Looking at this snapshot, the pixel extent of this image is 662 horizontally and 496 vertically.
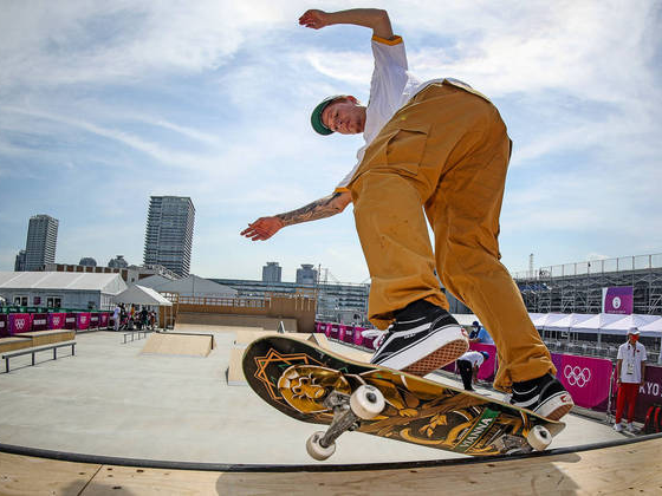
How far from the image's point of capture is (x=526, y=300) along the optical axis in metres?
51.8

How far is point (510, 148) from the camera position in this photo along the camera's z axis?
1799 mm

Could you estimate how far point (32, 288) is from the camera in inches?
1555

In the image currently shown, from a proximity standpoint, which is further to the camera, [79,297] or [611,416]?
[79,297]

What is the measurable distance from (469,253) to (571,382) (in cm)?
849

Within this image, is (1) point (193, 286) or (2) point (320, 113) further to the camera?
(1) point (193, 286)

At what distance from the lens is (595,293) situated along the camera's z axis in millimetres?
43249

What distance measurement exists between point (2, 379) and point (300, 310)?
26.0 meters

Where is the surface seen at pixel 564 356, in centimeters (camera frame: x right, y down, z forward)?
(474, 219, 866)

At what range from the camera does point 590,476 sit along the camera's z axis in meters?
1.12

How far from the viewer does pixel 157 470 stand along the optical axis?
1.09m

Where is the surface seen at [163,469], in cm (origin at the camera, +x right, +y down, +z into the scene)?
(-41, 55, 110)

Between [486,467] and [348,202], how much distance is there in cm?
135

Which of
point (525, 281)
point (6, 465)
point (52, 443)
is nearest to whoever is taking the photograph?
point (6, 465)

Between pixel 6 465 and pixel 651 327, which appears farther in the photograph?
pixel 651 327

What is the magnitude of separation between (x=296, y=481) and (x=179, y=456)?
379 cm

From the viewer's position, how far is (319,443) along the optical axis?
124cm

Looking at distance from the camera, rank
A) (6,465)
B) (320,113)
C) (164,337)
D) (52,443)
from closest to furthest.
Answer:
(6,465) < (320,113) < (52,443) < (164,337)

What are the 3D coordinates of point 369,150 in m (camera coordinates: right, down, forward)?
(0.14, -0.34, 1.53)

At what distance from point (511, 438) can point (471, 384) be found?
807 cm

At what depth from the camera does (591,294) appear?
4344 cm

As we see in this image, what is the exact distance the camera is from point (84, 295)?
39829mm

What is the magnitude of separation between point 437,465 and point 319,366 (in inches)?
16.6
